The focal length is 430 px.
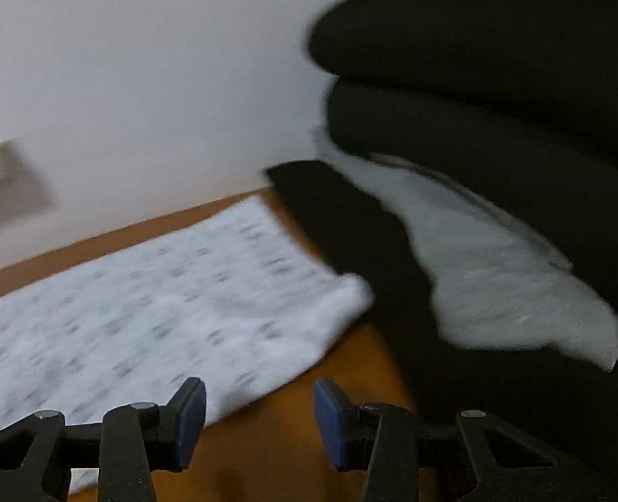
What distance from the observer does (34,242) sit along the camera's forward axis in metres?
0.334

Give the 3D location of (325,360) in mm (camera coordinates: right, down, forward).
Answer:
(8, 51, 203)

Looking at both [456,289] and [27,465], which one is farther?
[456,289]

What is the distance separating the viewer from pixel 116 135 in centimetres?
32.7

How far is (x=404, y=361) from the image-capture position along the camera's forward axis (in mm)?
183

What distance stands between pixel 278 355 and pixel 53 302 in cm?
17.3

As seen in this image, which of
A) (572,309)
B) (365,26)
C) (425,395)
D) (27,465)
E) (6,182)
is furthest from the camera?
(6,182)

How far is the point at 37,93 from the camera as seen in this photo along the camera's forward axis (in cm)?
28.8

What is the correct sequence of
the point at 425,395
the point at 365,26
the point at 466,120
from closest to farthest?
the point at 425,395 → the point at 466,120 → the point at 365,26

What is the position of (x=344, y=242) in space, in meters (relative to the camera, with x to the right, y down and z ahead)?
(0.022, -0.005, 0.271)

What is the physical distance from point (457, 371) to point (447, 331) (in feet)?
0.063

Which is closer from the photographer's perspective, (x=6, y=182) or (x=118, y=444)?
(x=118, y=444)

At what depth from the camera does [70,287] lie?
11.08 inches

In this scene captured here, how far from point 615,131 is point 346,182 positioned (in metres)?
0.213

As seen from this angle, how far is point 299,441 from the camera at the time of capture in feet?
0.537

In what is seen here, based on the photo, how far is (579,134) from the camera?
15.0 cm

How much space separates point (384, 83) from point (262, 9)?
145 millimetres

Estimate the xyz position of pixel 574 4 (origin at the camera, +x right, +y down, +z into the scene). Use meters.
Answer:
(0.143, -0.130, 0.174)

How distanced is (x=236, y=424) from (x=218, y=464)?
22mm

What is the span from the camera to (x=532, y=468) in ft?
0.209

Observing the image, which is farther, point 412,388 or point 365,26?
point 365,26

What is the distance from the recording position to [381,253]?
24.1 centimetres

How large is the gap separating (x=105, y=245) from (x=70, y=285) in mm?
62
